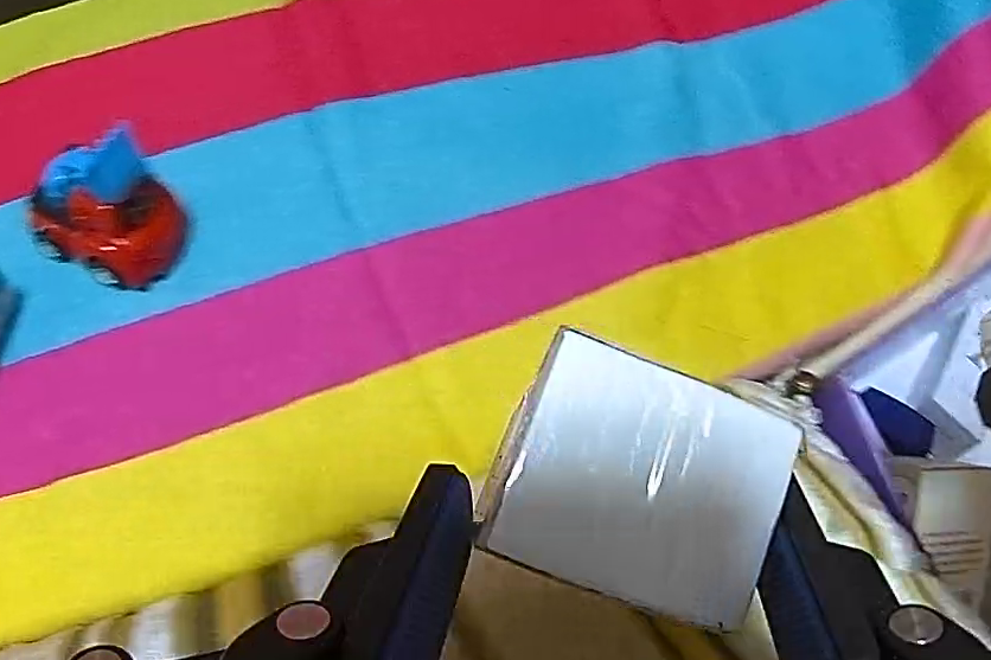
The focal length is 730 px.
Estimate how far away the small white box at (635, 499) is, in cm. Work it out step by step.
Actual size ≈ 3.3 cm
Edge pixels: (598, 593), (685, 375)
Apparent size = sqrt((685 - 598)^2 + (593 - 375)^2) = 235 px
Depth = focal length * actual size / apparent size = 730 * 3.3 / 235 = 10.3 cm
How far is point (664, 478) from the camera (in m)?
0.097
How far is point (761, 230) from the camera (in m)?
0.283
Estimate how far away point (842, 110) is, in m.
0.330
